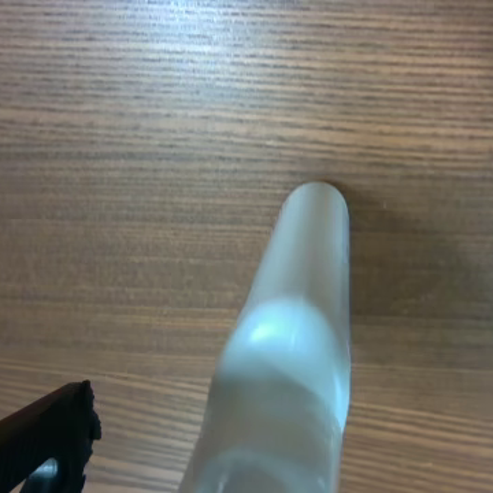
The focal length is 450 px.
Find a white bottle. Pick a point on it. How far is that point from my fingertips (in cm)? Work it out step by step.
Where the fingertips would meet: pixel (299, 404), depth ≈ 9.5 cm
White bottle: pixel (267, 451), depth ≈ 7.7 cm
Forward = object depth - fingertip depth = 7.7 - 9.5 = -1.8 cm
Right of the fingertips ≈ -0.5 cm
Down from the fingertips ≈ 0.2 cm
Total distance = √(forward² + right² + down²) = √((-1.8)² + (-0.5)² + 0.2²) = 1.9 cm
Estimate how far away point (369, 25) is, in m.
0.149
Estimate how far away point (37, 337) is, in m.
0.229
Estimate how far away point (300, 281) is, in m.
0.101
